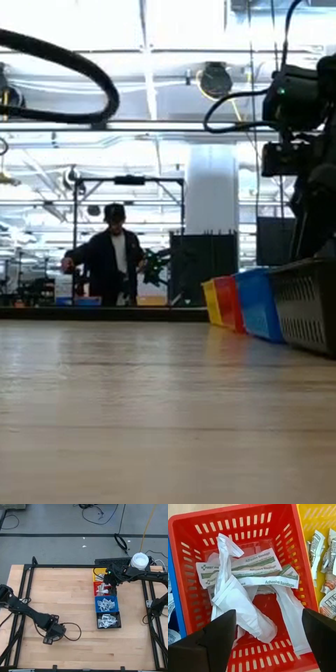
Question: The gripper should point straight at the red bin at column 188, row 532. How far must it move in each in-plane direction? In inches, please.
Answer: left 2.9 inches, up 2.2 inches

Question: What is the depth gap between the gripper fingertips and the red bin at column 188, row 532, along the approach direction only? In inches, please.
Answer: ~2.3 inches

